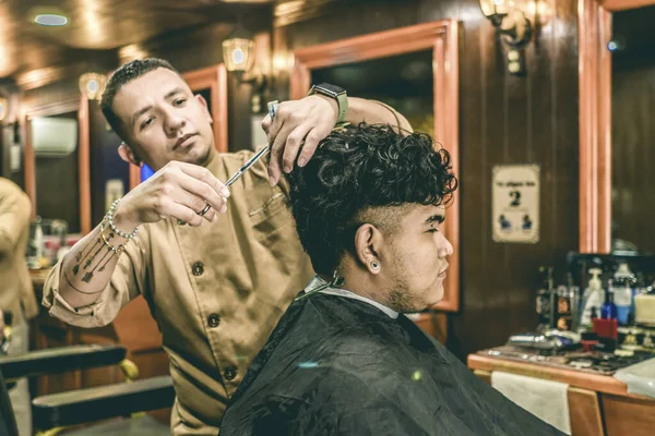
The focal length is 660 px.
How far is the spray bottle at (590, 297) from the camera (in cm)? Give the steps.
Edges: (597, 267), (590, 326)
Physical size ≈ 26.1 cm
Size in the image = √((597 - 590)² + (326 - 267)²) = 59 px
Depth = focal length × physical size / size in the image = 660 × 26.1 / 59 = 292.0 cm
